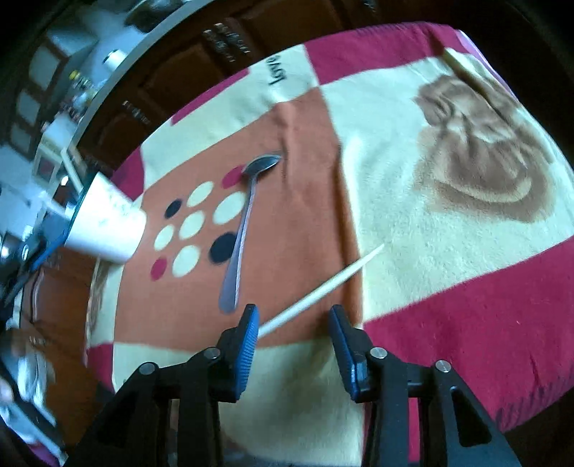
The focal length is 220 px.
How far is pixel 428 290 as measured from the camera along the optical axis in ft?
0.351

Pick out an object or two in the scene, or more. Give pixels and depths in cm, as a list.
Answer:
- chopstick (323, 289): 13.3 cm

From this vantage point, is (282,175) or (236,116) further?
(236,116)

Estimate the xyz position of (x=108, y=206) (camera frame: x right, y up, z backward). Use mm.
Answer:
(-241, 64, -217)

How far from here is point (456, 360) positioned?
8.5cm

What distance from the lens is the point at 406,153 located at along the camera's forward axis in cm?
14.2

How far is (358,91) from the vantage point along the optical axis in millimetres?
186

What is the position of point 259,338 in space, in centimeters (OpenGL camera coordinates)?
(-2.0, -5.7, -14.3)

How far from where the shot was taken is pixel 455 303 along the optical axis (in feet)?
0.317

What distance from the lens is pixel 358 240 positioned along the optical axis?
0.135m

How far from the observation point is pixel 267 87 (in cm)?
23.0

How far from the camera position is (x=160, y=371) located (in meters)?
0.070

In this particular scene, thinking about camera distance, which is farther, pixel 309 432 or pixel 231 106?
pixel 231 106

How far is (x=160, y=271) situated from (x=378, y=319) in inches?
8.87

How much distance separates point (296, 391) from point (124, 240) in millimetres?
293

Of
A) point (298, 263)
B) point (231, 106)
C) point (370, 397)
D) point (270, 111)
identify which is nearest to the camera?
point (370, 397)

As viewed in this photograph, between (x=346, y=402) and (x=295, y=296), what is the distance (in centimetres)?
7.5

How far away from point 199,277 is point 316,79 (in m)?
0.261
